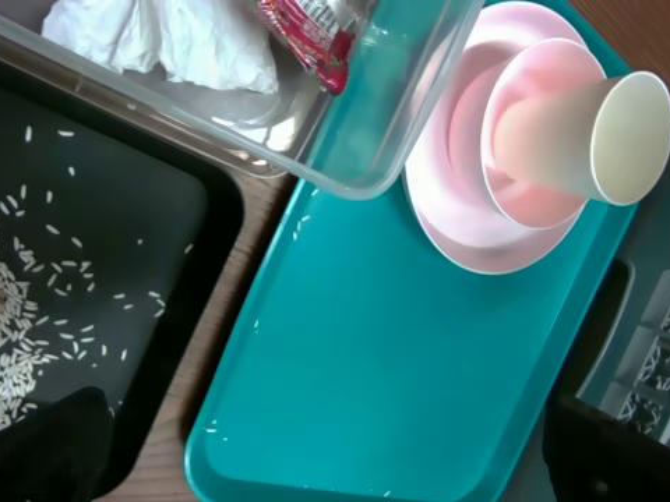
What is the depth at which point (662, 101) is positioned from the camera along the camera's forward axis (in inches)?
10.53

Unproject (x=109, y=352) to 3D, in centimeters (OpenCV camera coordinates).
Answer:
(-12.7, 5.7, 25.2)

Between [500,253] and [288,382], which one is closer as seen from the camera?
[288,382]

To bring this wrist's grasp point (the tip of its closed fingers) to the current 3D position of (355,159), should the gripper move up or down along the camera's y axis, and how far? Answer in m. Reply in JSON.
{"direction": "up", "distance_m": 0.076}

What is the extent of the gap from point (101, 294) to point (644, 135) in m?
0.332

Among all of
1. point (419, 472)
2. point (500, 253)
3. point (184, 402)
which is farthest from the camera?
point (419, 472)

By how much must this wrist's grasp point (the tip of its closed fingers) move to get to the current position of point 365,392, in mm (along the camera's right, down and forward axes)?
(24, 71, 241)

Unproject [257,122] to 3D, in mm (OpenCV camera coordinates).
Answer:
(-43, -72, 251)

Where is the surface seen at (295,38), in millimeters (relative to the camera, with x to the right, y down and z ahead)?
(-20, -108, 230)

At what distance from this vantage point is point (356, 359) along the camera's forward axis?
0.326m

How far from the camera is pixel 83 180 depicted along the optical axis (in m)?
0.228

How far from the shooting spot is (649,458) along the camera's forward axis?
0.220ft

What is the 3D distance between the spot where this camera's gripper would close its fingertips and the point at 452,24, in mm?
162

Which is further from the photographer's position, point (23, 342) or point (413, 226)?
point (413, 226)

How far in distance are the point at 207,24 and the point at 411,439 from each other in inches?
12.89

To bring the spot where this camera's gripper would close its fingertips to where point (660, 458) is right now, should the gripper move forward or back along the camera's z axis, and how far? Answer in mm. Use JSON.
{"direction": "back", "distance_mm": 29}

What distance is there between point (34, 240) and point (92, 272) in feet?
0.103

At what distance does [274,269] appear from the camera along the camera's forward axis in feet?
0.928

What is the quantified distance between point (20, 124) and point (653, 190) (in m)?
0.470

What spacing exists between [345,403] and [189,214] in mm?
177

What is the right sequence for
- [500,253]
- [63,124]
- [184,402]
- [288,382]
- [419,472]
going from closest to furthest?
[63,124] < [184,402] < [288,382] < [500,253] < [419,472]

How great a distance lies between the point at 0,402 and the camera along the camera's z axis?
0.767ft

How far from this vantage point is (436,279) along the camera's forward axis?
341 millimetres

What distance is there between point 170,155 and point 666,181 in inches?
15.98

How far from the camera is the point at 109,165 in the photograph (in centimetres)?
23.1

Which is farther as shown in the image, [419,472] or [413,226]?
[419,472]

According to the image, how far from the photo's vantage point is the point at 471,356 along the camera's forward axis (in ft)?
1.229
